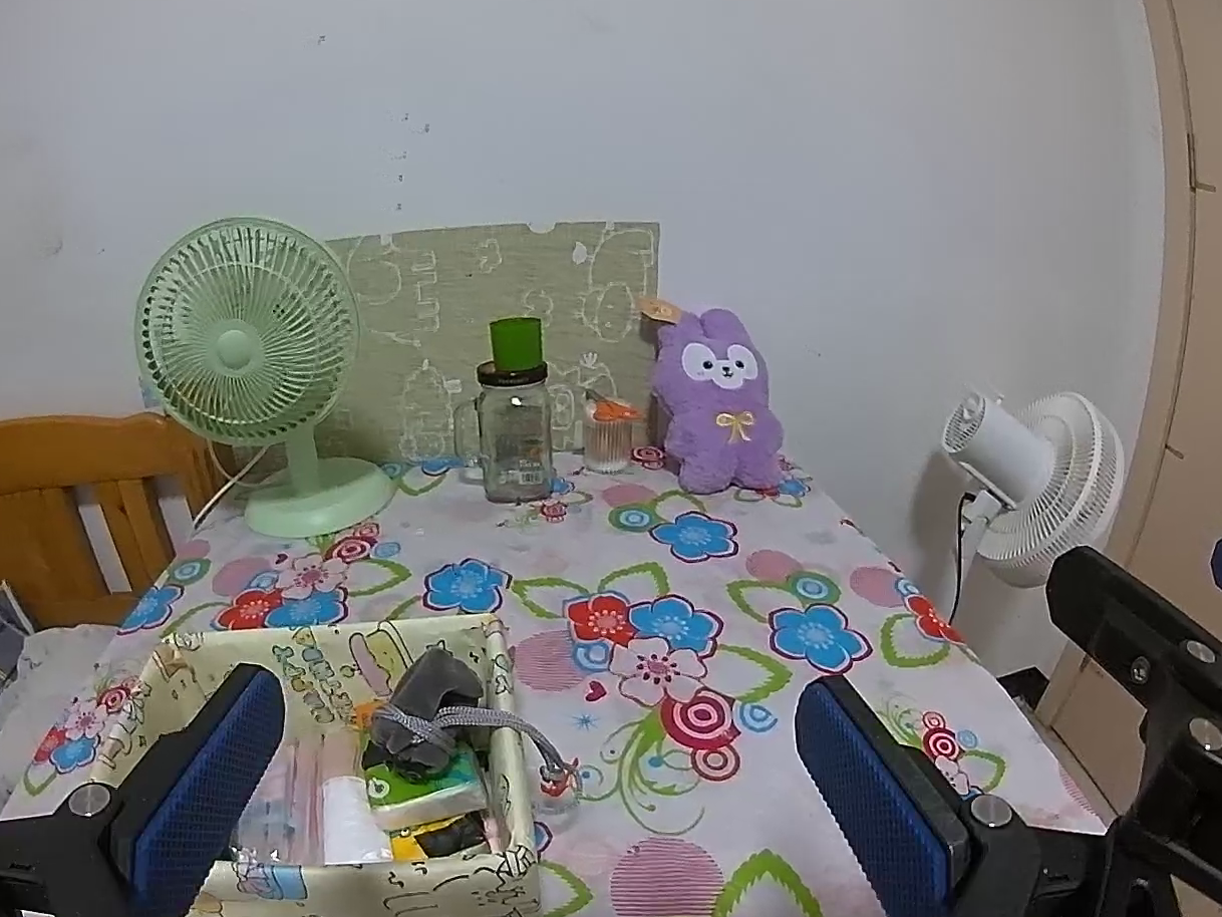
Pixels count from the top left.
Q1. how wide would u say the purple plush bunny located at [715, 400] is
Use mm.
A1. 137 mm

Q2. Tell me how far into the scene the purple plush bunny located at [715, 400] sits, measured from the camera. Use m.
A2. 0.641 m

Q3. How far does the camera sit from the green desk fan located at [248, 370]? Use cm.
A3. 48.4 cm

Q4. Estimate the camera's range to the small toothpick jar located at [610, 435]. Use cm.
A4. 68.9 cm

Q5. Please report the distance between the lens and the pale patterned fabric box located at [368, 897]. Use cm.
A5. 17.9 cm

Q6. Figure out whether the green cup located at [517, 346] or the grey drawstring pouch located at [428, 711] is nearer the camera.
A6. The grey drawstring pouch

